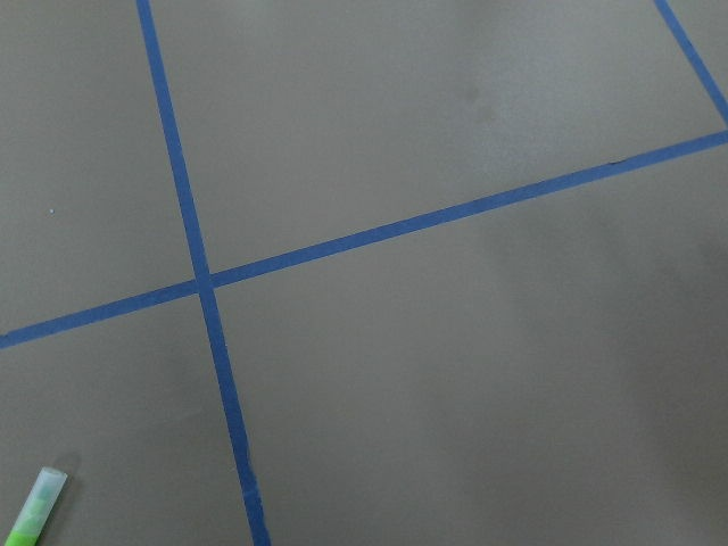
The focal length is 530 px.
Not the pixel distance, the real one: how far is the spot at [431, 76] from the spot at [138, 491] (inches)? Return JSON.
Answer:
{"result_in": 13.9}
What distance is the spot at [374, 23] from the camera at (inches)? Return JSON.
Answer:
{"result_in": 16.5}
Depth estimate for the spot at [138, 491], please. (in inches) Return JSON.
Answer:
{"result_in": 12.8}
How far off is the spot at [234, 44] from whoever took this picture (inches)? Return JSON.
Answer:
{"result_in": 16.3}
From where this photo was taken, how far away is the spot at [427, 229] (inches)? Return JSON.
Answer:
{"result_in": 14.6}
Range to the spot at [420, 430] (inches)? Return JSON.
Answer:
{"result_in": 13.1}
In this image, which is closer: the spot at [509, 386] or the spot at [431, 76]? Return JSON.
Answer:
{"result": "spot at [509, 386]"}
